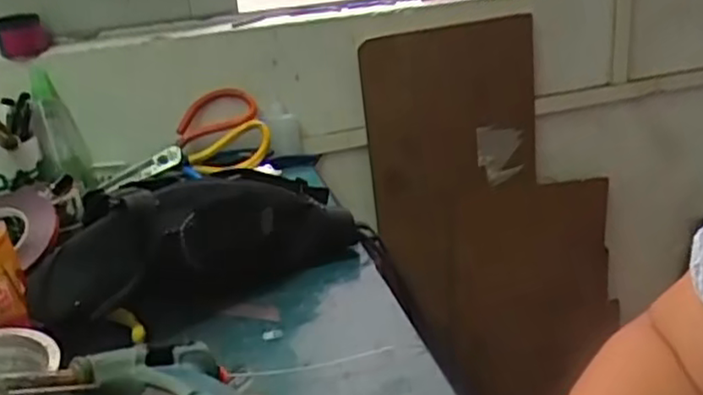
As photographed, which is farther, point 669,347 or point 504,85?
point 504,85

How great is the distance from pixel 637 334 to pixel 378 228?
558mm

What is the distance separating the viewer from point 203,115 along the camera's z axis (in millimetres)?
748

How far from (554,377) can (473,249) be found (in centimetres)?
26.1

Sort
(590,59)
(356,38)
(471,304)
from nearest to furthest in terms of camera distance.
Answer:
(356,38) → (590,59) → (471,304)

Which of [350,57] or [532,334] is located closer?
[350,57]

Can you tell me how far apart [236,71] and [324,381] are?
1.280 ft

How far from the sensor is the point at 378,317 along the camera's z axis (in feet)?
1.786

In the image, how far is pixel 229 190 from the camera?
0.578 meters

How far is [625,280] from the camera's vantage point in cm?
101.9

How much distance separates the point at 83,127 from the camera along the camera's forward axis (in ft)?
2.943

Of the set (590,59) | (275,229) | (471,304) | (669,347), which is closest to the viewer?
(669,347)

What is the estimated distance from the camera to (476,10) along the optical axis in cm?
71.2

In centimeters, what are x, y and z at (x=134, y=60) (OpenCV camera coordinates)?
(-25.3, -16.0, 78.7)

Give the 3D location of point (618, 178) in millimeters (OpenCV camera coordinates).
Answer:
(368, -26, 932)

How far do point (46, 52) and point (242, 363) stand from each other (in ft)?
1.718

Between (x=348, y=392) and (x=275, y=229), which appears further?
(x=275, y=229)

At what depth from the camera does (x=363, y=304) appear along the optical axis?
1.847 ft

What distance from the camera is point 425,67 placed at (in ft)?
2.805

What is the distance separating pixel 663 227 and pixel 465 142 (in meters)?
0.322

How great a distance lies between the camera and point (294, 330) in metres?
0.540

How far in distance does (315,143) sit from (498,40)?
1.041ft

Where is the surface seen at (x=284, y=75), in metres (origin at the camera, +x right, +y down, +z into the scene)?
(-0.076, -0.138, 0.761)
